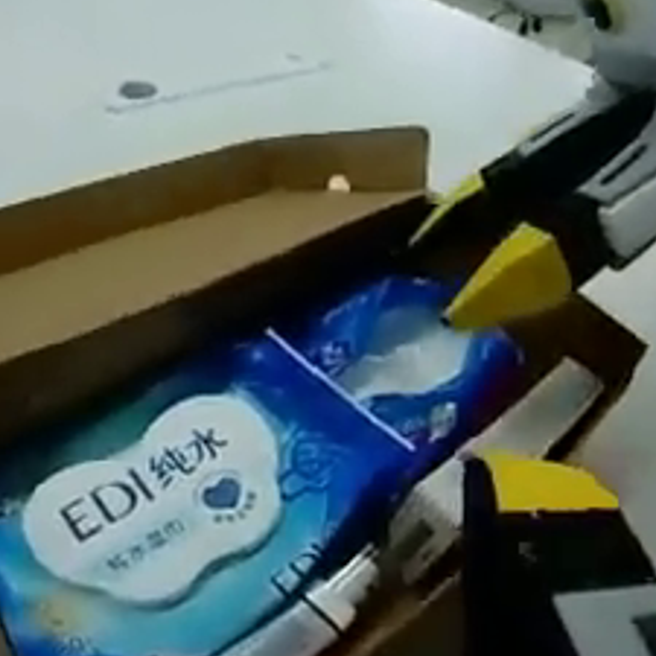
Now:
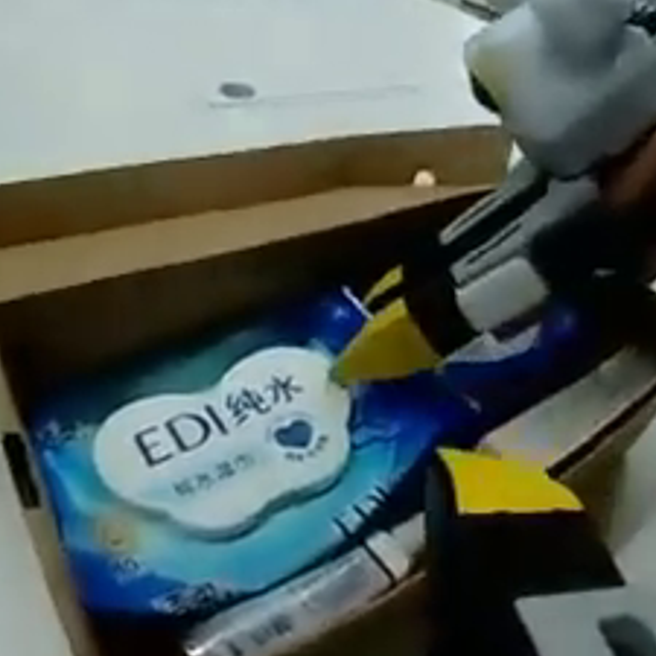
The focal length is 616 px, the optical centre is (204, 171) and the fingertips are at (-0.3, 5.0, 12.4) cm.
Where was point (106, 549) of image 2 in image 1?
[49, 631]
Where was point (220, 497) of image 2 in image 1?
[154, 567]
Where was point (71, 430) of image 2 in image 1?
out of view
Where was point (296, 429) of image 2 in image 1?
[224, 487]
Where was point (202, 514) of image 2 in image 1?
[139, 587]
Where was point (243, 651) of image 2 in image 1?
out of view
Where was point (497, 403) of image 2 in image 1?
[430, 439]
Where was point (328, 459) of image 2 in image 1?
[258, 517]
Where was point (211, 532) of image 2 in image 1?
[150, 603]
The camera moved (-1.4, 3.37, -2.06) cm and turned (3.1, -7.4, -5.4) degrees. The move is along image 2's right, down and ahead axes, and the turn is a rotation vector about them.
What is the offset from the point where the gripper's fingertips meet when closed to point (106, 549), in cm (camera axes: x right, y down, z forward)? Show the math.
Match in image 1: (49, 631)
Lens distortion: too large to triangulate
Depth ~ 18.6 cm
Right of the camera ~ -3.4 cm
Down from the camera ~ 13.3 cm
From the fingertips = (right, down, depth) - fingertips = (-3.4, 13.3, 18.6) - (-0.3, 5.0, 12.4) = (-3.1, 8.3, 6.2) cm
Between the fingers? no
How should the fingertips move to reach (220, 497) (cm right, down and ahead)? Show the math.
Match in image 1: (154, 567)
Lens distortion: too large to triangulate
Depth ~ 20.7 cm
Right of the camera ~ 0.6 cm
Down from the camera ~ 12.1 cm
From the fingertips = (right, down, depth) - fingertips = (0.6, 12.1, 20.7) - (-0.3, 5.0, 12.4) = (0.9, 7.1, 8.3) cm
Between the fingers? no
